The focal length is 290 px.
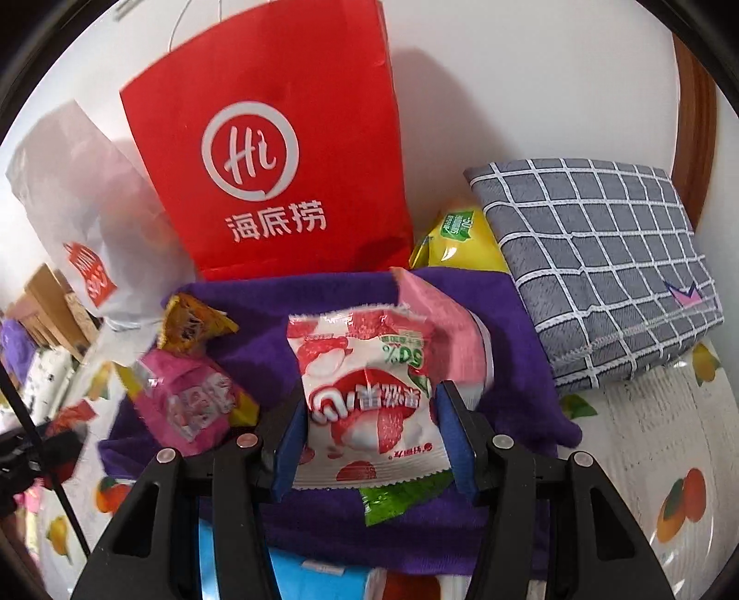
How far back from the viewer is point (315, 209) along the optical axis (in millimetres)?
209

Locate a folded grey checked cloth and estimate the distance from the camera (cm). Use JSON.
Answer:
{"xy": [600, 267], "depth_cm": 19.5}

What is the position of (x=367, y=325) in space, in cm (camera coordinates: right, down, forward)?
(-0.3, 0.5, 11.7)

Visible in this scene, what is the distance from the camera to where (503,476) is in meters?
0.062

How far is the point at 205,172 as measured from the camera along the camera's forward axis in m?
0.182

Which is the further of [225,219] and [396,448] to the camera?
[225,219]

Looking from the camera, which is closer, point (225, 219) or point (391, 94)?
point (391, 94)

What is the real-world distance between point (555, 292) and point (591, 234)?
0.102 m

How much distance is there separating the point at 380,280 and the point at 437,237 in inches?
2.59

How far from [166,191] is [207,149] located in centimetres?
6.7

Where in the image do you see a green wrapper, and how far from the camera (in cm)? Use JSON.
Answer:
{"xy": [396, 500], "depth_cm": 12.2}

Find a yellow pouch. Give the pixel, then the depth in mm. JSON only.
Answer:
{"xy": [457, 244], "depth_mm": 237}

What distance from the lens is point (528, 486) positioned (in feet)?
0.182

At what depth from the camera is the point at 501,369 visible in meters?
0.173

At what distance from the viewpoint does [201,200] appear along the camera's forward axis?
0.202m

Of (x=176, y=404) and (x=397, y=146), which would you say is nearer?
(x=176, y=404)

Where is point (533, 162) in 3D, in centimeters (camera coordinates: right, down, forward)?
(16.4, -15.7, 23.2)

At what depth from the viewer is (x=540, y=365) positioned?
157 millimetres

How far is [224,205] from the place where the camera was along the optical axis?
0.207 metres

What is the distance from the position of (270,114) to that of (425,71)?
16.5 cm
